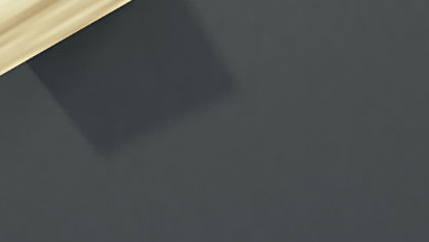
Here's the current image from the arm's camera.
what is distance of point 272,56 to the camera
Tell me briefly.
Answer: Depth: 25.2 centimeters.
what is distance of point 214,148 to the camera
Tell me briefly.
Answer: Depth: 28.0 centimeters.
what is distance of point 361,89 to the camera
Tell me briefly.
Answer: Depth: 25.8 centimeters.
